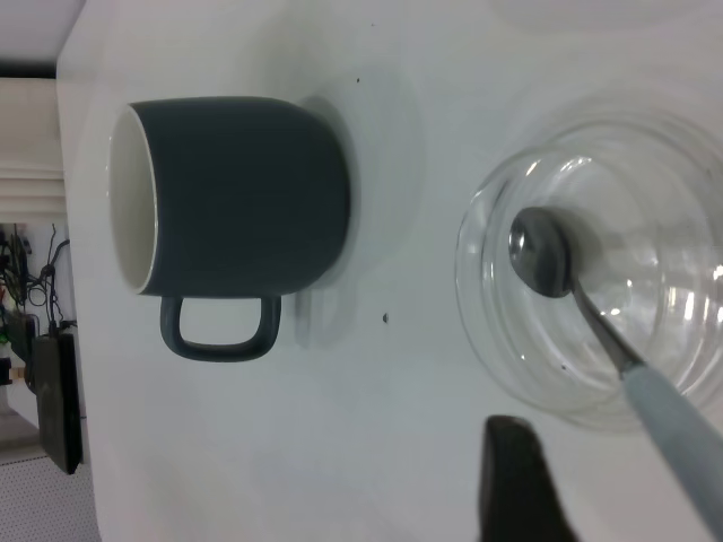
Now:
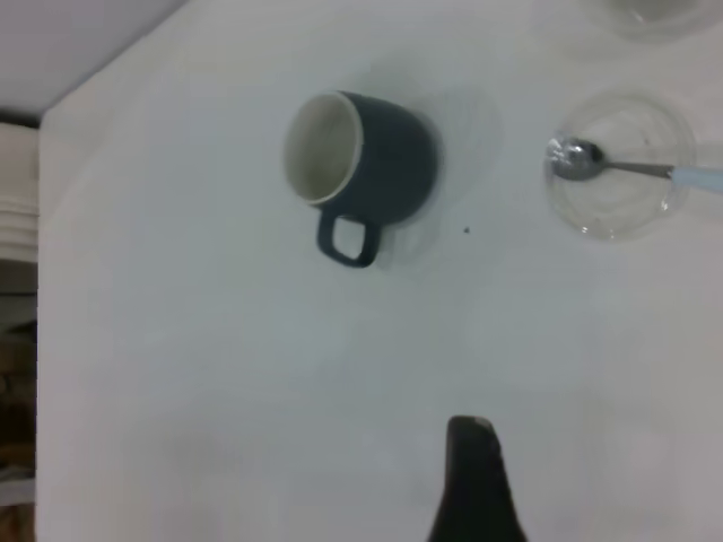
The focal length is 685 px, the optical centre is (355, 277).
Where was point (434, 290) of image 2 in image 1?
[353, 396]
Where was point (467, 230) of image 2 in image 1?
[385, 319]
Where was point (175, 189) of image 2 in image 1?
hidden
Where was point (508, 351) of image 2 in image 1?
[438, 536]
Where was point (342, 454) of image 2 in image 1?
out of view
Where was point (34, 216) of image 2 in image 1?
[60, 180]
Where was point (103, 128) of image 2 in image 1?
[88, 83]
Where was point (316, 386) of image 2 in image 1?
[252, 474]
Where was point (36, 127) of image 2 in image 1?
[53, 76]
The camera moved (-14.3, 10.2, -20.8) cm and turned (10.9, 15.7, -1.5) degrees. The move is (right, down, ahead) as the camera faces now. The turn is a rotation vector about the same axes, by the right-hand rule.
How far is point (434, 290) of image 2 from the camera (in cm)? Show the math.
Match in image 1: (353, 396)
Lens distortion: small
Corrected for the turn = (353, 396) rotated by (-10.9, -15.7, 1.5) degrees = (149, 543)
Parallax in x = 149 - 434 = -285 px
Pixels from centre = 149 - 355 = -206 px
Depth = (focal length × move right - pixels from centre × move ahead) / parallax = (685 × (-14.3) - (-206) × (-20.8)) / (-285) = (-9795.5 - 4284.8) / (-285) = -14080.3 / (-285) = 49.4 cm
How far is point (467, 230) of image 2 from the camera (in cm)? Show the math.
Match in image 1: (385, 319)
Lens distortion: small
Corrected for the turn = (385, 319) rotated by (-10.9, -15.7, 1.5) degrees = (189, 455)
Parallax in x = 189 - 467 = -278 px
Pixels from centre = 189 - 355 = -166 px
Depth = (focal length × move right - pixels from centre × move ahead) / parallax = (685 × (-14.3) - (-166) × (-20.8)) / (-278) = (-9795.5 - 3452.8) / (-278) = -13248.3 / (-278) = 47.7 cm
